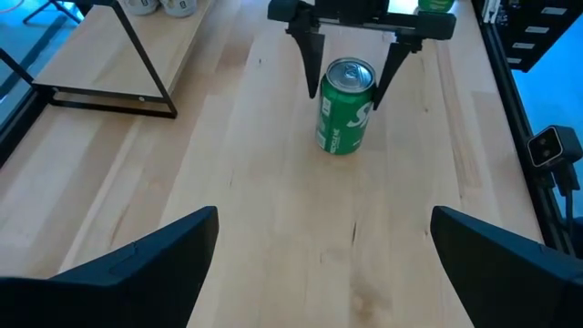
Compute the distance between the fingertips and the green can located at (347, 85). Around 23.9 cm, I'd say.
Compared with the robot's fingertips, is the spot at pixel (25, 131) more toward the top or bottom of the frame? The spot at pixel (25, 131) is closer to the top edge than the robot's fingertips.
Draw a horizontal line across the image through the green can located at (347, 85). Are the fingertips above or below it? In the image, the fingertips are below the green can located at (347, 85).
